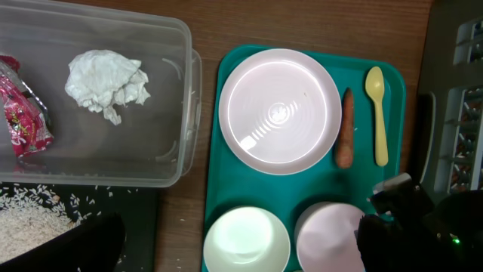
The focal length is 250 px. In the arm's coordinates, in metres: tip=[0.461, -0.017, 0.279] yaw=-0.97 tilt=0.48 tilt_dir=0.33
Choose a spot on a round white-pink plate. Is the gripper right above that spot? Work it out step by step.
Round white-pink plate: pixel (281, 112)
Spot straight below the gripper: (215, 159)
Error right in the image ≈ 0.099 m
Error up in the image ≈ 0.073 m
Image right, in the arm's axes = (cos(yaw), sin(yaw)) = (cos(-0.97), sin(-0.97)) = (0.565, -0.825)
Image up, in the arm's axes = (-sin(yaw), cos(yaw)) = (0.825, 0.565)
Move = error right × image right + error up × image up = 0.099 × (0.565, -0.825) + 0.073 × (0.825, 0.565) = (0.116, -0.040) m
Target = tip + move = (0.461, -0.017) + (0.116, -0.040) = (0.577, -0.057) m
Length of the move = √(0.116² + (-0.040)²) = 0.123 m
Lined up (within 0.02 m)? 0.123 ≥ 0.02, so no
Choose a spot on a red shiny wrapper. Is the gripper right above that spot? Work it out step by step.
Red shiny wrapper: pixel (31, 136)
Spot straight below the gripper: (215, 159)
Error right in the image ≈ -0.237 m
Error up in the image ≈ 0.030 m
Image right, in the arm's axes = (cos(yaw), sin(yaw)) = (cos(-0.97), sin(-0.97)) = (0.565, -0.825)
Image up, in the arm's axes = (-sin(yaw), cos(yaw)) = (0.825, 0.565)
Move = error right × image right + error up × image up = -0.237 × (0.565, -0.825) + 0.030 × (0.825, 0.565) = (-0.109, 0.212) m
Target = tip + move = (0.461, -0.017) + (-0.109, 0.212) = (0.352, 0.195) m
Length of the move = √((-0.109)² + 0.212²) = 0.238 m
Lined up (within 0.02 m)? 0.238 ≥ 0.02, so no
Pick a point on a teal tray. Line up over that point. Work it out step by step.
Teal tray: pixel (240, 186)
Spot straight below the gripper: (215, 159)
Error right in the image ≈ 0.039 m
Error up in the image ≈ -0.042 m
Image right, in the arm's axes = (cos(yaw), sin(yaw)) = (cos(-0.97), sin(-0.97)) = (0.565, -0.825)
Image up, in the arm's axes = (-sin(yaw), cos(yaw)) = (0.825, 0.565)
Move = error right × image right + error up × image up = 0.039 × (0.565, -0.825) + (-0.042) × (0.825, 0.565) = (-0.013, -0.056) m
Target = tip + move = (0.461, -0.017) + (-0.013, -0.056) = (0.448, -0.073) m
Length of the move = √((-0.013)² + (-0.056)²) = 0.057 m
Lined up before moving (within 0.02 m)? 0.057 ≥ 0.02, so no
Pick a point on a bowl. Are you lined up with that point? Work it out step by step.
Bowl: pixel (247, 240)
Spot straight below the gripper: (215, 159)
Error right in the image ≈ 0.050 m
Error up in the image ≈ -0.125 m
Image right, in the arm's axes = (cos(yaw), sin(yaw)) = (cos(-0.97), sin(-0.97)) = (0.565, -0.825)
Image up, in the arm's axes = (-sin(yaw), cos(yaw)) = (0.825, 0.565)
Move = error right × image right + error up × image up = 0.050 × (0.565, -0.825) + (-0.125) × (0.825, 0.565) = (-0.075, -0.112) m
Target = tip + move = (0.461, -0.017) + (-0.075, -0.112) = (0.386, -0.129) m
Length of the move = √((-0.075)² + (-0.112)²) = 0.135 m
Lined up (within 0.02 m)? 0.135 ≥ 0.02, so no
